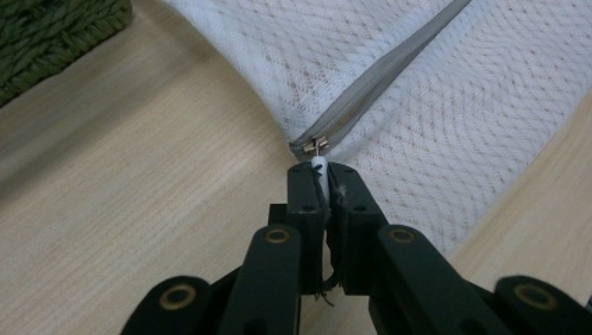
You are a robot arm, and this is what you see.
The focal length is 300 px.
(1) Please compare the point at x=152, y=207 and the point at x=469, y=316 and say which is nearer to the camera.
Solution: point at x=469, y=316
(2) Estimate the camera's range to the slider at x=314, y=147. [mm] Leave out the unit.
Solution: 105
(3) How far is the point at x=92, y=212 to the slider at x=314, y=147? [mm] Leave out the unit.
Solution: 83
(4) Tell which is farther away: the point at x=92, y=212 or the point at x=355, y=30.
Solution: point at x=355, y=30
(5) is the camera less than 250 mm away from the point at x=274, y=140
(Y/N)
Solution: Y.
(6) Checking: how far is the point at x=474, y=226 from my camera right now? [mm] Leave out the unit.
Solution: 125
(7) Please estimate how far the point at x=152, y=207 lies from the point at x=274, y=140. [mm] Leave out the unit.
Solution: 53
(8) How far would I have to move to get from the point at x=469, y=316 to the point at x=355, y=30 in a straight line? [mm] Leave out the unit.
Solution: 123
